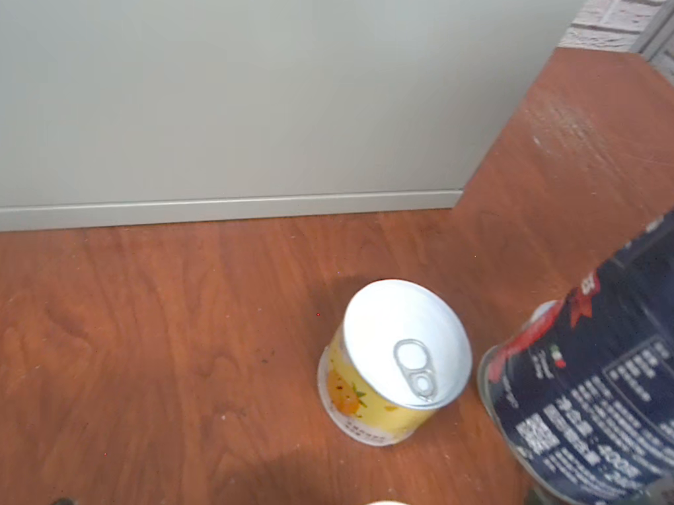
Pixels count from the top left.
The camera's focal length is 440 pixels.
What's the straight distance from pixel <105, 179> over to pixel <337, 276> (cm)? 17.5
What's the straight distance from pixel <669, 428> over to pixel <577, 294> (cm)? 5.2
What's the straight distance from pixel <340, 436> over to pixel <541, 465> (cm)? 12.2
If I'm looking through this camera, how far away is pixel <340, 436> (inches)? 10.8
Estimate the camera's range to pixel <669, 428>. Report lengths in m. 0.156
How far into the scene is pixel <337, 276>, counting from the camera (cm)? 34.5
